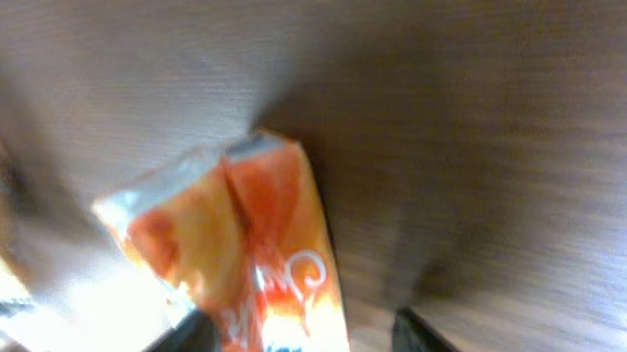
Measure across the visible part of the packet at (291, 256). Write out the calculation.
True span ≈ 2.0 cm
Edge pixels: (255, 264), (330, 249)
Span in the image = sqrt((330 - 255)^2 + (264 - 249)^2) = 76 px
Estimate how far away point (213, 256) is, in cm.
8.1
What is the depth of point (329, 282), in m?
0.096
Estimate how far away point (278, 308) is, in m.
0.096
